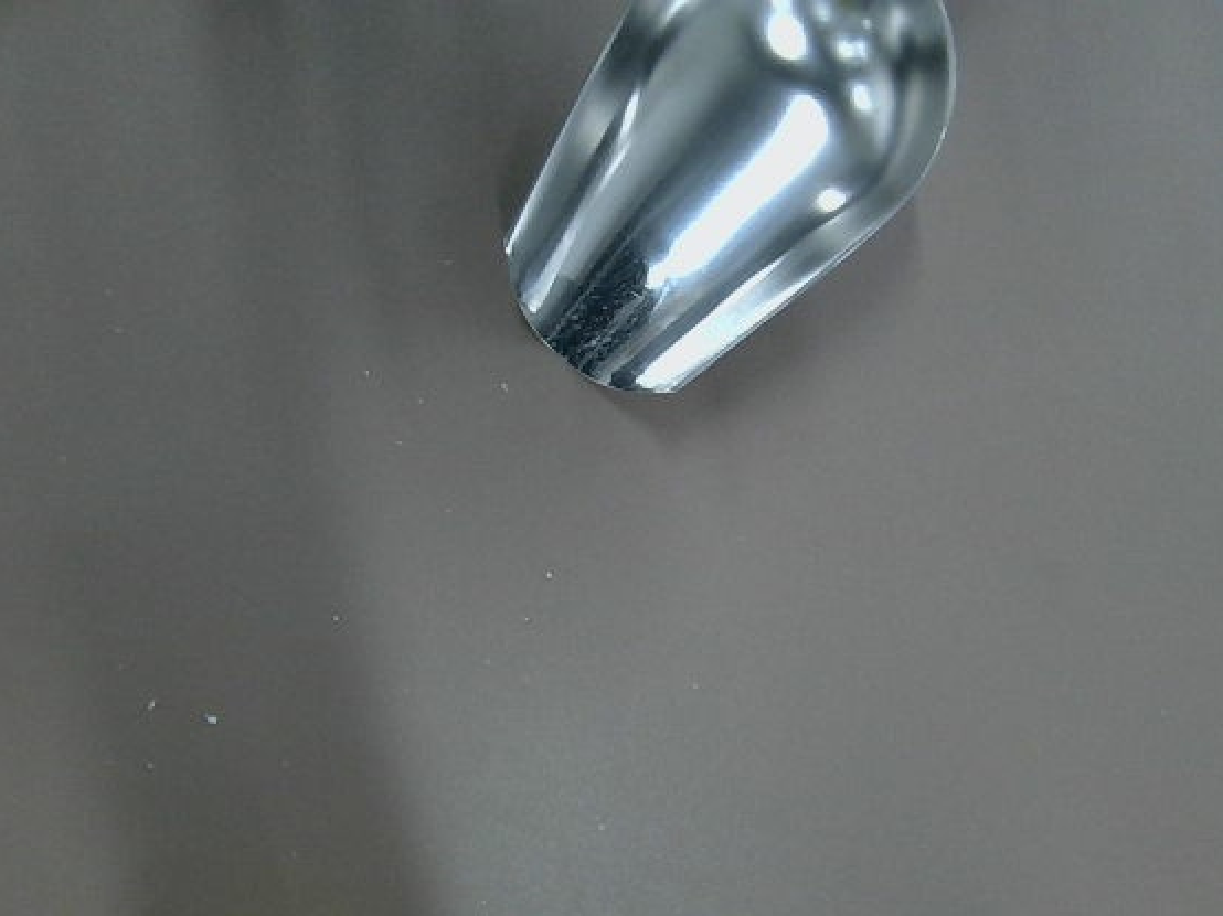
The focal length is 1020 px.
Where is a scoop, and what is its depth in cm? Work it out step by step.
Location: (736, 177)
Edge pixels: (584, 88), (861, 243)
Size in the image = sqrt((861 - 584)**2 + (243 - 88)**2) = 317 px
Real size ~ 9.5 cm
Distance = focal length * real size / size in the image = 1020 * 9.5 / 317 = 30.6 cm
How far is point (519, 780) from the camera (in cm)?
34.3
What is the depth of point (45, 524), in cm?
32.6
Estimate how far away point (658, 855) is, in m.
0.348
